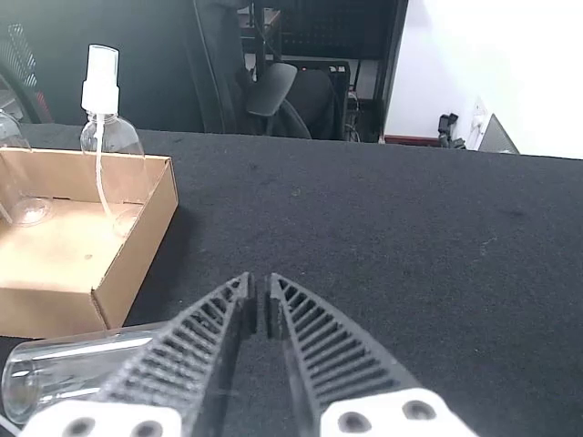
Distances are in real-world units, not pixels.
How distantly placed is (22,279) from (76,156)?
10.3cm

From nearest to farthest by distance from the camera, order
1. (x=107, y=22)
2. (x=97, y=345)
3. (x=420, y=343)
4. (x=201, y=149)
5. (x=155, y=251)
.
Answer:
(x=97, y=345), (x=420, y=343), (x=155, y=251), (x=201, y=149), (x=107, y=22)

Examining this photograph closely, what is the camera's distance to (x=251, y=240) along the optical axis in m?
0.33

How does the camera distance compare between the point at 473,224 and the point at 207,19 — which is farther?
the point at 207,19

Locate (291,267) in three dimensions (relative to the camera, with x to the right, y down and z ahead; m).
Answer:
(0.005, 0.040, 0.308)

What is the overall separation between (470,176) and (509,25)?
3.163ft

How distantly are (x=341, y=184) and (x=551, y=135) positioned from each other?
791 mm

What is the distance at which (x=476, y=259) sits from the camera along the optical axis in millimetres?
313

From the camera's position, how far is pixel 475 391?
237mm

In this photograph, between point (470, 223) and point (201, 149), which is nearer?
point (470, 223)

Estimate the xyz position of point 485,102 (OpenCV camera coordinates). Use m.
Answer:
(0.623, -0.347, 1.293)

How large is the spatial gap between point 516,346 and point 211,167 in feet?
0.97

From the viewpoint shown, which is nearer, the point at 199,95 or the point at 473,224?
the point at 473,224

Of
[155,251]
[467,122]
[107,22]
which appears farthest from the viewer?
[467,122]

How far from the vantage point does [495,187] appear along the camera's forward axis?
0.38 meters

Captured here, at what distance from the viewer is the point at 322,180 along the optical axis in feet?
1.29

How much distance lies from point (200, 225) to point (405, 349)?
0.606 ft

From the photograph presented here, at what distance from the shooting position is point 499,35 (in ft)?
3.87

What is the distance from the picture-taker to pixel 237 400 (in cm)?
23.4

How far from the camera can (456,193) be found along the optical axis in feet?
1.23

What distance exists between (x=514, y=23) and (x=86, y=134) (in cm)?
118.3

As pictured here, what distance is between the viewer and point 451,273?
0.993 feet

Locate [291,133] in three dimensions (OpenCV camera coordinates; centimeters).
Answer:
(1.7, -19.8, 101.7)
